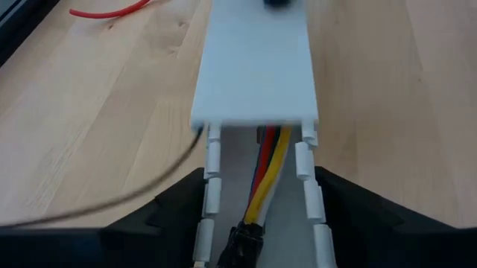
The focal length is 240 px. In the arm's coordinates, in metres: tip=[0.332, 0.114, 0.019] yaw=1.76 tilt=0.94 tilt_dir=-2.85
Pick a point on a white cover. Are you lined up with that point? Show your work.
White cover: at (253, 60)
Going straight down, the gripper lands at: (262, 178)
Offset right in the picture ≈ 0.000 m
Offset up in the picture ≈ 0.044 m
Picture right, in the arm's axes = (cos(yaw), sin(yaw)) = (cos(1.76), sin(1.76)) = (-0.188, 0.982)
Picture up, in the arm's axes = (-sin(yaw), cos(yaw)) = (-0.982, -0.188)
Move = offset right × picture right + offset up × picture up = 0.000 × (-0.188, 0.982) + 0.044 × (-0.982, -0.188) = (-0.043, -0.008) m
New position = tip + move = (0.332, 0.114) + (-0.043, -0.008) = (0.289, 0.106) m
Distance to move = √((-0.043)² + (-0.008)²) = 0.044 m
Lined up (within 0.02 m)? 0.044 ≥ 0.02, so no
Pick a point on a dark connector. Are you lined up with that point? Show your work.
Dark connector: at (242, 242)
Going straight down, the gripper lands at: (262, 178)
Offset right in the picture ≈ -0.008 m
Offset up in the picture ≈ -0.028 m
Picture right, in the arm's axes = (cos(yaw), sin(yaw)) = (cos(1.76), sin(1.76)) = (-0.188, 0.982)
Picture up, in the arm's axes = (-sin(yaw), cos(yaw)) = (-0.982, -0.188)
Move = offset right × picture right + offset up × picture up = -0.008 × (-0.188, 0.982) + (-0.028) × (-0.982, -0.188) = (0.029, -0.003) m
New position = tip + move = (0.332, 0.114) + (0.029, -0.003) = (0.361, 0.111) m
Distance to move = √(0.029² + (-0.003)²) = 0.029 m
Lined up (within 0.02 m)? 0.029 ≥ 0.02, so no
